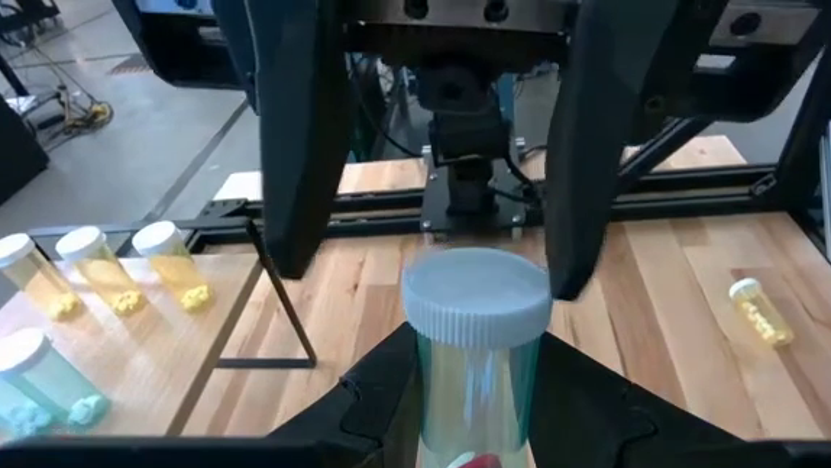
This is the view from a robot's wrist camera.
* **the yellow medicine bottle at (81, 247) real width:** 2.4cm
